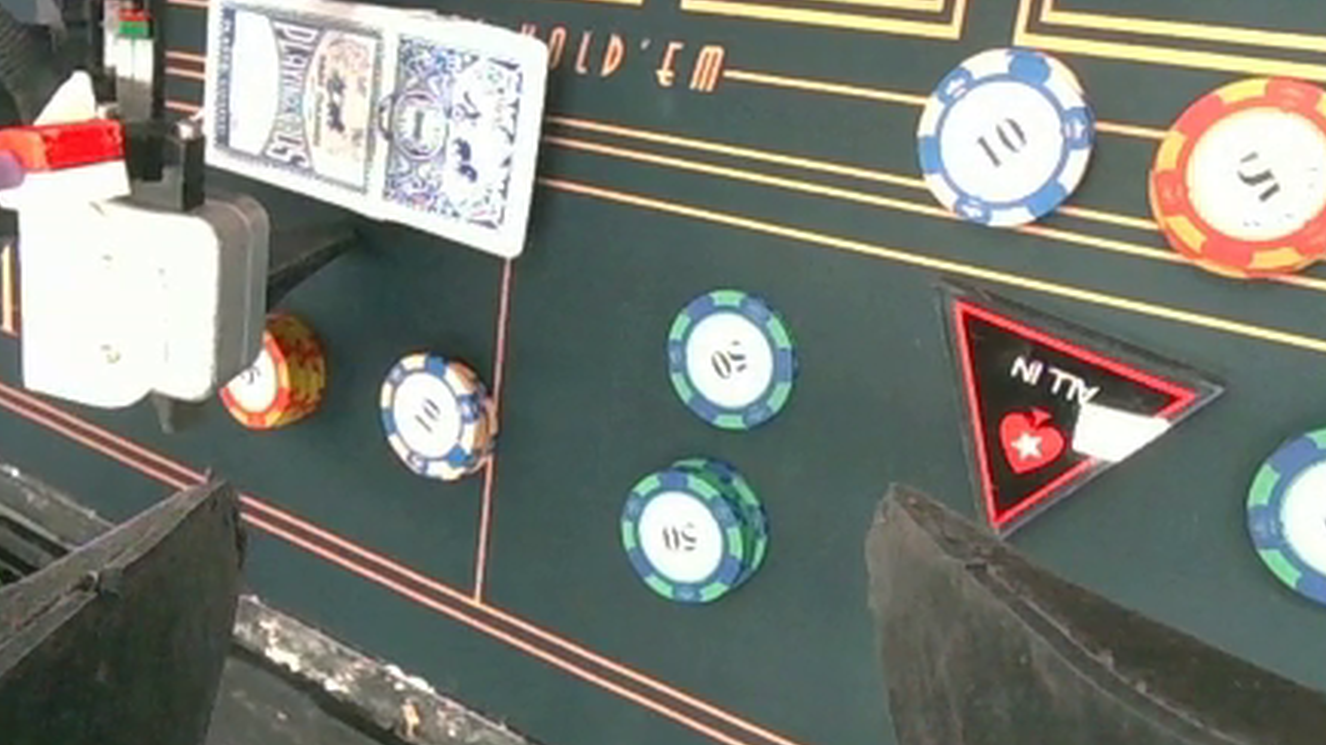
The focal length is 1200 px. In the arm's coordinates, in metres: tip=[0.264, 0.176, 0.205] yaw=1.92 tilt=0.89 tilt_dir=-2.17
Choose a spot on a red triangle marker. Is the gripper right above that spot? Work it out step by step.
Red triangle marker: pixel (1064, 401)
Going straight down, the gripper lands at: (984, 324)
Gap right in the image ≈ 0.020 m
Gap up in the image ≈ -0.017 m
Image right, in the arm's axes = (cos(yaw), sin(yaw)) = (cos(1.92), sin(1.92)) = (-0.342, 0.940)
Image up, in the arm's axes = (-sin(yaw), cos(yaw)) = (-0.940, -0.342)
Move = gap right · image right + gap up · image up = 0.020 · (-0.342, 0.940) + (-0.017) · (-0.940, -0.342) = (0.009, 0.025) m
Goal = tip + move = (0.264, 0.176) + (0.009, 0.025) = (0.273, 0.201) m
Distance to move = √(0.009² + 0.025²) = 0.027 m
Lined up (within 0.02 m)? 0.027 ≥ 0.02, so no
